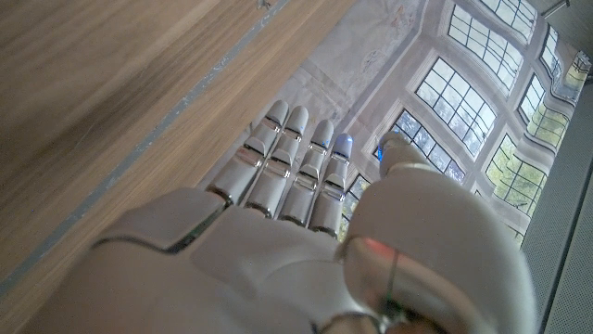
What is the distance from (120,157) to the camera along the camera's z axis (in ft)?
0.629

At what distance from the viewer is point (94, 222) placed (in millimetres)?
220

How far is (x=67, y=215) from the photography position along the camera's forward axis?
0.185 m

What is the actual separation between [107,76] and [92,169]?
0.271 feet

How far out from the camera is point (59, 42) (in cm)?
10.7

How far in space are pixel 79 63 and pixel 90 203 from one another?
5.38 inches

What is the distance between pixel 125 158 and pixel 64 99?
0.080 m

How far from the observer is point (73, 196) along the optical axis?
177 mm

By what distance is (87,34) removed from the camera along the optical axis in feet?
0.374

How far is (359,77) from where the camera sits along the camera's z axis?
19.67 inches

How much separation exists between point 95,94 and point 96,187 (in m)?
0.097

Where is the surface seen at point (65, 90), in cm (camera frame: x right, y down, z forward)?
(-13.9, -4.6, 12.2)

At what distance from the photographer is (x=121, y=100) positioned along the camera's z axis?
0.156m

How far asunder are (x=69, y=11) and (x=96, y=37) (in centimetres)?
1.6

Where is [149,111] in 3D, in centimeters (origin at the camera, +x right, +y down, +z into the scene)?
(-13.5, -5.2, 18.5)

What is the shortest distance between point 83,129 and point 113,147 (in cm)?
3.2

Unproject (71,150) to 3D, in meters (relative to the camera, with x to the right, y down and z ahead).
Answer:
(-0.166, -0.016, 0.149)

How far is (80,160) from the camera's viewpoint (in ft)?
0.525
